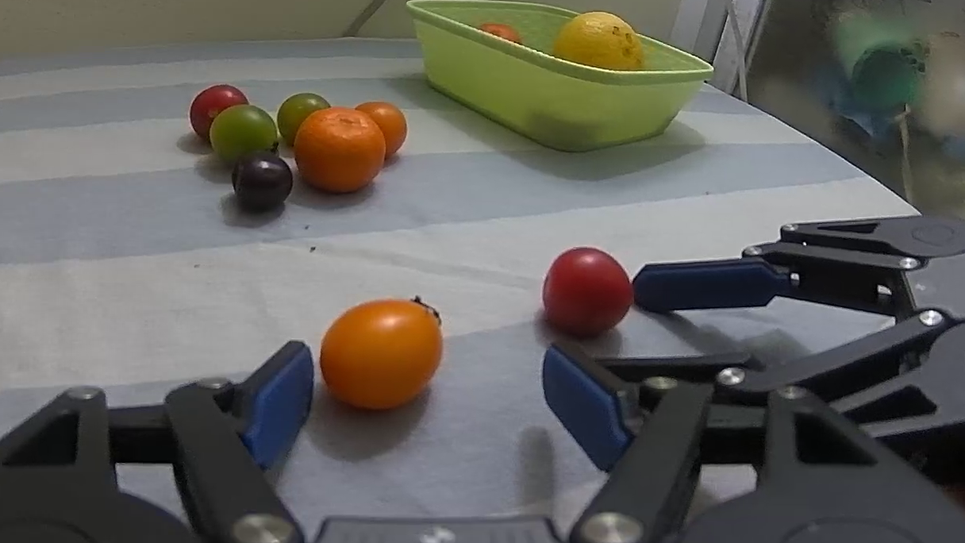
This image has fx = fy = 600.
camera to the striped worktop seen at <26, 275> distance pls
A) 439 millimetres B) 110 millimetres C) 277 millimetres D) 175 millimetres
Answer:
D
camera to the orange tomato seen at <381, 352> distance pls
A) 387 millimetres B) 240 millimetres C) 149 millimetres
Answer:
C
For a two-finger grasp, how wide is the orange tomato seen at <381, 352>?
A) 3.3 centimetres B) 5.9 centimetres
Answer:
A
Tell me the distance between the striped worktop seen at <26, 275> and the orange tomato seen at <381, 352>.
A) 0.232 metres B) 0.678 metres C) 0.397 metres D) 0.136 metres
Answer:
D
